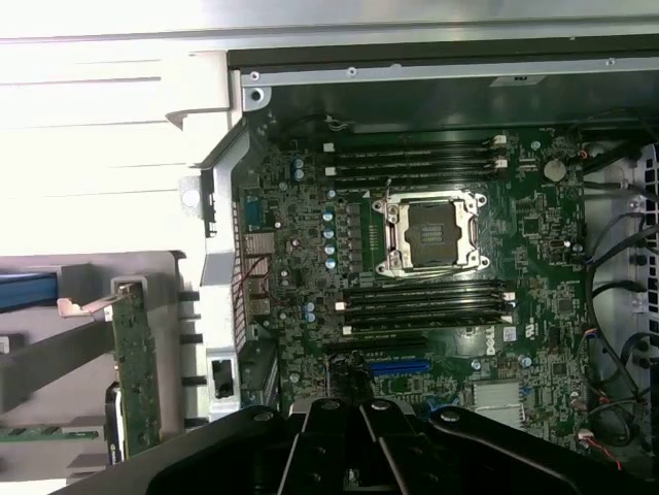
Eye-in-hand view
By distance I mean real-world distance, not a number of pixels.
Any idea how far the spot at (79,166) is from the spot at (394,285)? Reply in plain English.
Best guess: 30.7 centimeters.
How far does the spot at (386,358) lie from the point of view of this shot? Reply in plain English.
The camera is 36.3 centimeters from the spot at (386,358).
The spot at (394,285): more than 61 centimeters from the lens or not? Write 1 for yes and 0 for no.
0
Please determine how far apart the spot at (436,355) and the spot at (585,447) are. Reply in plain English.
I'd say 16.6 centimeters.
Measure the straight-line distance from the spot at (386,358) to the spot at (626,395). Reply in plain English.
I'd say 21.8 centimeters.
